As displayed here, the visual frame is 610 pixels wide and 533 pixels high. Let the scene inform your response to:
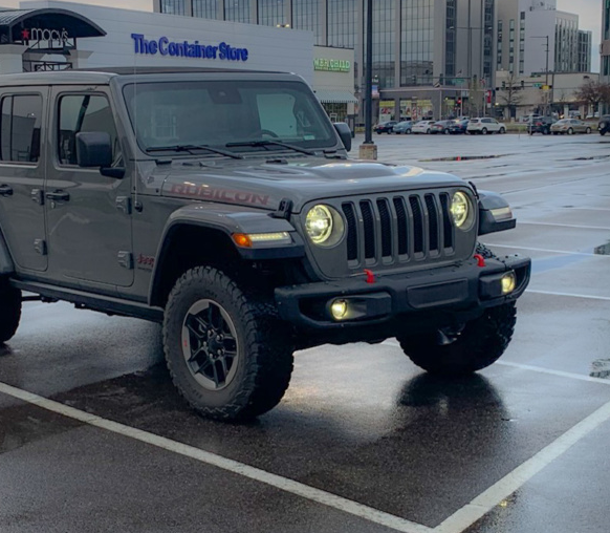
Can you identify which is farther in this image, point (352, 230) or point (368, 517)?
point (352, 230)

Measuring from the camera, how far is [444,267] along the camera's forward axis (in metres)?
7.04

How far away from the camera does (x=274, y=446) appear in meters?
6.43

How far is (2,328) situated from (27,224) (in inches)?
42.1

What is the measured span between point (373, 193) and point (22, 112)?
310 centimetres

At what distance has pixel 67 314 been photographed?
10.7 metres

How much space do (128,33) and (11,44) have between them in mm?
12209

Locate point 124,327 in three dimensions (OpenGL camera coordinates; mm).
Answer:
(-1584, -538, -9976)

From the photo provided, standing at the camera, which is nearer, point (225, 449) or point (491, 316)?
point (225, 449)

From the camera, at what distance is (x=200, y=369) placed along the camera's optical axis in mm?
6964

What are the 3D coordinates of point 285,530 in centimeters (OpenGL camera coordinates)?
(-9, -119, -511)

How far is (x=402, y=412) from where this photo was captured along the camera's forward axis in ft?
23.4

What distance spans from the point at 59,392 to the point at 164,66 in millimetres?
2410

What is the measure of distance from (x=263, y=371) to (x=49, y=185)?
2.51 meters

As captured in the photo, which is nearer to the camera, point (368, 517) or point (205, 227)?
point (368, 517)

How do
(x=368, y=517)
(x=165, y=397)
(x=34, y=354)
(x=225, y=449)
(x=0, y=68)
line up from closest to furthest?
(x=368, y=517), (x=225, y=449), (x=165, y=397), (x=34, y=354), (x=0, y=68)

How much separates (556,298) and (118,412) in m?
5.59

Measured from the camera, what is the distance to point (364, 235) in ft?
22.0

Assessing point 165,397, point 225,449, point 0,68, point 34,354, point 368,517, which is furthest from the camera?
point 0,68

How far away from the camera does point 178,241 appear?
7044 millimetres

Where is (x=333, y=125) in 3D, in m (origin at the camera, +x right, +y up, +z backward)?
(0.21, 1.04, -8.49)

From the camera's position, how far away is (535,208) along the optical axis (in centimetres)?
2093

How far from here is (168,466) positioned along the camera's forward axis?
19.9ft
